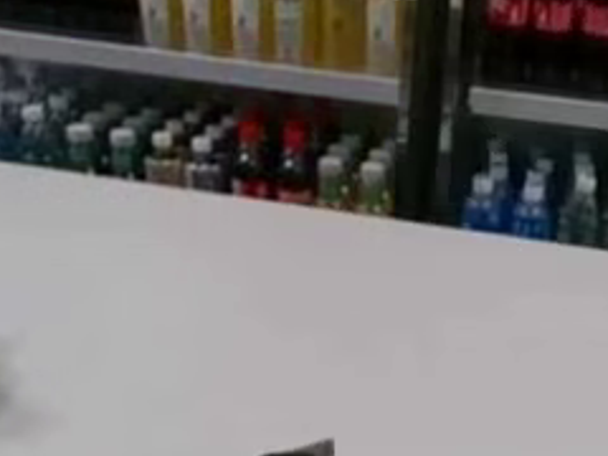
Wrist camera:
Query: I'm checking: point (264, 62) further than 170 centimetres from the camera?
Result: No
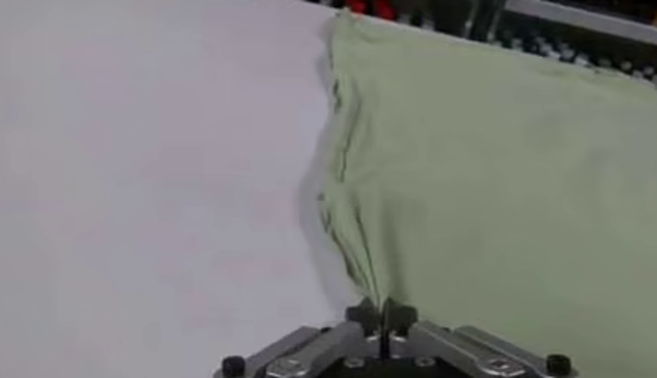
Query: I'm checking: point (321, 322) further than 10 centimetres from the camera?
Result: Yes
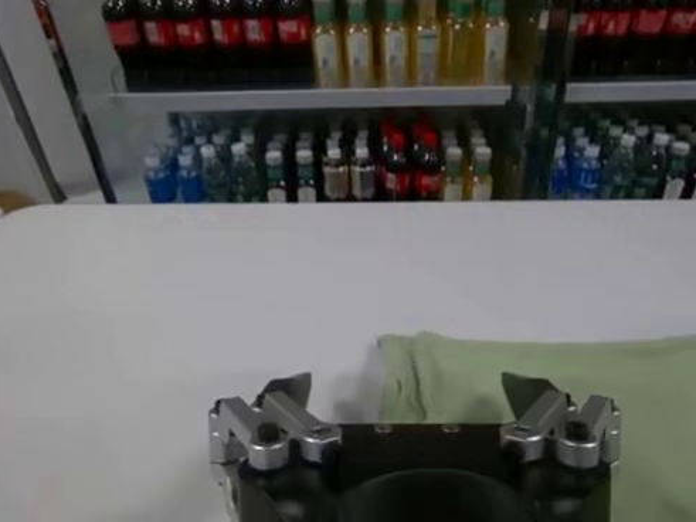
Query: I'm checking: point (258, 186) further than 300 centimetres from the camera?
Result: No
